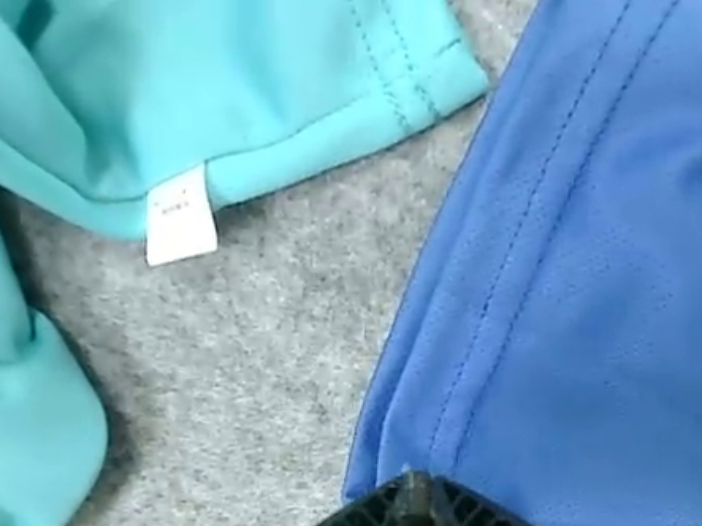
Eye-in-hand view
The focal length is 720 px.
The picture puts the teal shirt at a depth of 14.8 centimeters.
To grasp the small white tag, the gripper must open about 1.3 centimeters.
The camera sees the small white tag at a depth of 14.3 centimeters.
